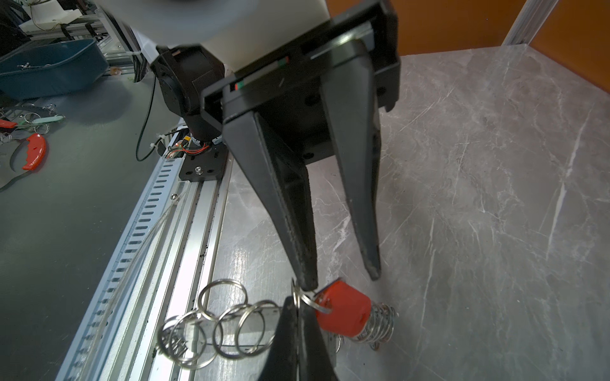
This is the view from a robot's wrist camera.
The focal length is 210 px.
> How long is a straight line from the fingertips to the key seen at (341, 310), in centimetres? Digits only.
2.6
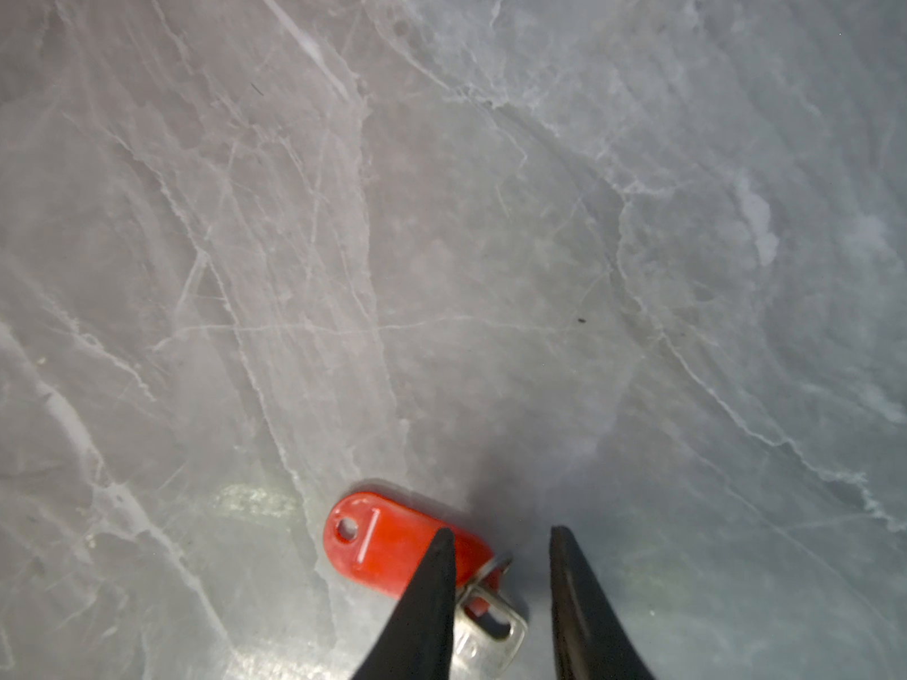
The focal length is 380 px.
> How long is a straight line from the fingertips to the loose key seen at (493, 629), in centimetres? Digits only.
2.6
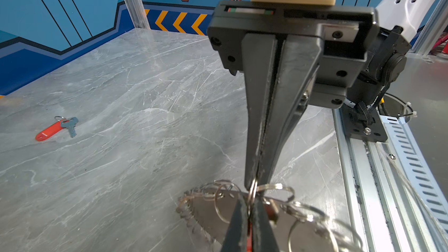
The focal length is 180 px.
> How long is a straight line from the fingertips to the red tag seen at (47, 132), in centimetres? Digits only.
42.3
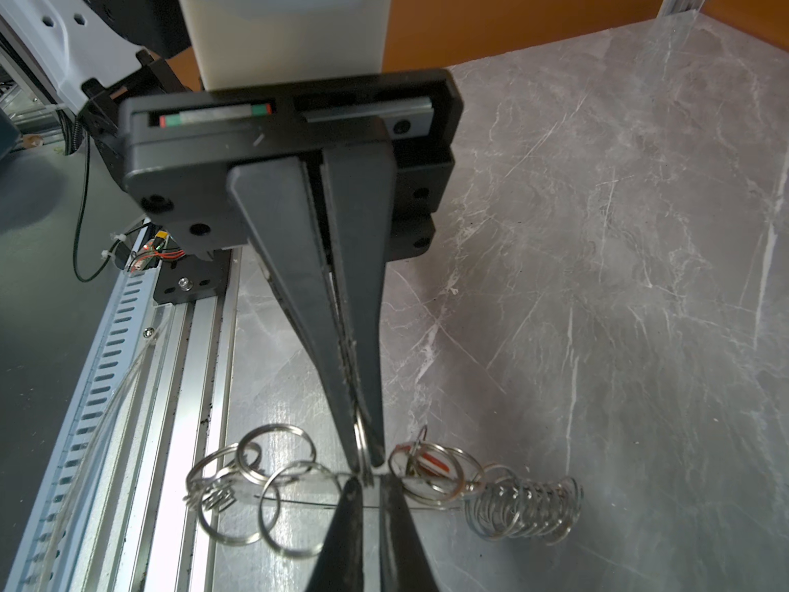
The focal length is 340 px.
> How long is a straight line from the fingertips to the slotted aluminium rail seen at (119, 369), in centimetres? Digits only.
30.0
